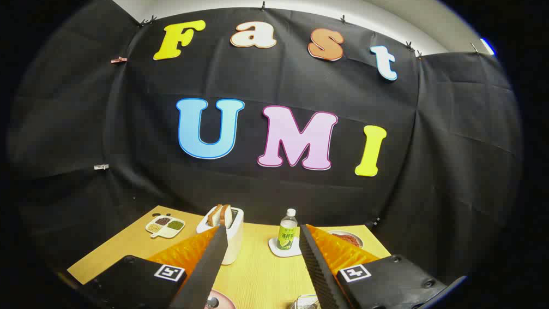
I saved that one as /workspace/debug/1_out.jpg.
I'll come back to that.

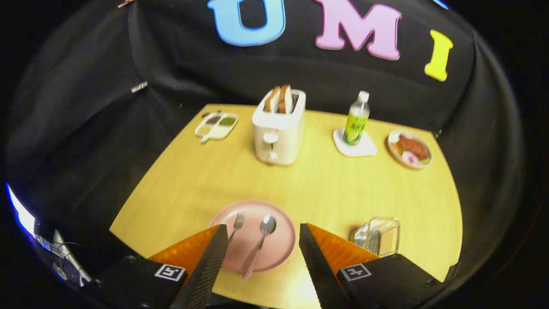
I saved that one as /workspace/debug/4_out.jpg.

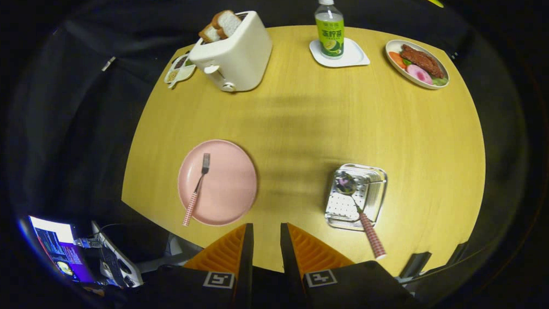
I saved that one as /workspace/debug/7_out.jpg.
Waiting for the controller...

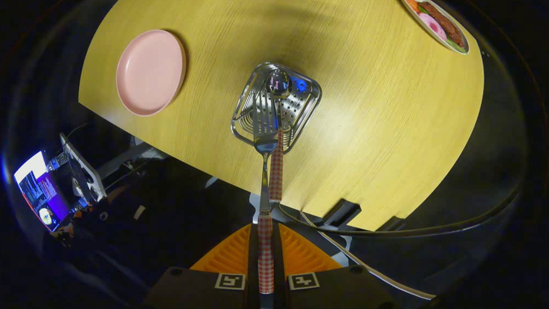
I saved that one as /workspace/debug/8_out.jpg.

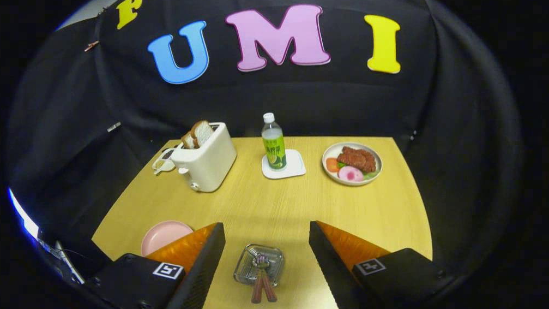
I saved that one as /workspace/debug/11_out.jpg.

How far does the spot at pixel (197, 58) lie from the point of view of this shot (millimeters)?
About 576mm.
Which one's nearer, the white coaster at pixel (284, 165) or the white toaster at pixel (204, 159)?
The white toaster.
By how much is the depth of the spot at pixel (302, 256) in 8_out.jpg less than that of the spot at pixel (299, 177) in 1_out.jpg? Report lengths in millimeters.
743mm.
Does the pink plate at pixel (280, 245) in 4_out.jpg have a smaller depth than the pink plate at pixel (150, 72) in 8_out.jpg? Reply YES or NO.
NO.
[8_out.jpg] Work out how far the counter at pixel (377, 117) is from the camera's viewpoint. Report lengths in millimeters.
About 245mm.
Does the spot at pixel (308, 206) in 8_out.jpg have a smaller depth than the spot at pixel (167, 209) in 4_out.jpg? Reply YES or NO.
YES.
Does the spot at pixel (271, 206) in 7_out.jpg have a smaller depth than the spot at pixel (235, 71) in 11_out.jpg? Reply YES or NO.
YES.
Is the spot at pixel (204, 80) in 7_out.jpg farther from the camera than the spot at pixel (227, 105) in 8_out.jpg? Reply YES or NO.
YES.
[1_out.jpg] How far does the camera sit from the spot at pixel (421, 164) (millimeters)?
About 803mm.
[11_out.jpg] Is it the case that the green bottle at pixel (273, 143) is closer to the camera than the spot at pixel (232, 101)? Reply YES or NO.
YES.
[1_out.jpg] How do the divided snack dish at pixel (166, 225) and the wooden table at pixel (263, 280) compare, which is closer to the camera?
The wooden table.
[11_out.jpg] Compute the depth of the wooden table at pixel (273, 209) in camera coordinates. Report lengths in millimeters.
About 452mm.
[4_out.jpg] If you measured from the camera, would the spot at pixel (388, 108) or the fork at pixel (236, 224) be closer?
The fork at pixel (236, 224).
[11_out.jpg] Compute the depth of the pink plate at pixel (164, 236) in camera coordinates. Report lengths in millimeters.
About 393mm.
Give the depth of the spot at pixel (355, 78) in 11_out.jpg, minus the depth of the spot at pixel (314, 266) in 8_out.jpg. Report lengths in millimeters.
498mm.
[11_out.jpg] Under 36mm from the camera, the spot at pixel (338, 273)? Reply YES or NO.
NO.
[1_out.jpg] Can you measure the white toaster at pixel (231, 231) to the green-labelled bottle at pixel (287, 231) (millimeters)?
About 195mm.
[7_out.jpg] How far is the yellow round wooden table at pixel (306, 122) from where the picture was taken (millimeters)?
About 359mm.
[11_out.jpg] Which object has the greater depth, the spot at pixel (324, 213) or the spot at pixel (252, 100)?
The spot at pixel (252, 100).
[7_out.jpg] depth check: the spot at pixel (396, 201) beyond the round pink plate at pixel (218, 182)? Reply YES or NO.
NO.
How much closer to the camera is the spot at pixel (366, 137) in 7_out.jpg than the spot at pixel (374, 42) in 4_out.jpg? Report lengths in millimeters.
151mm.
